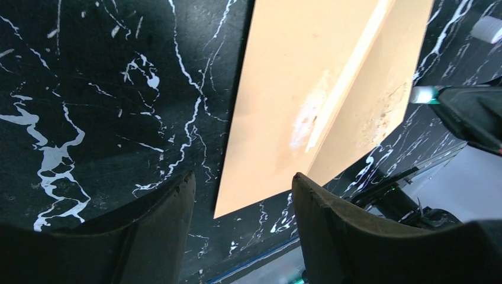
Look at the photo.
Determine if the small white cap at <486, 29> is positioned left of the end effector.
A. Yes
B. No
B. No

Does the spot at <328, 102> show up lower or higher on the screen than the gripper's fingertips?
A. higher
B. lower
A. higher

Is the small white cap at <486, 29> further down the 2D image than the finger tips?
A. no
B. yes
A. no

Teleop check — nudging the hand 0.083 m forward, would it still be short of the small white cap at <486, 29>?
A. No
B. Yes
B. Yes

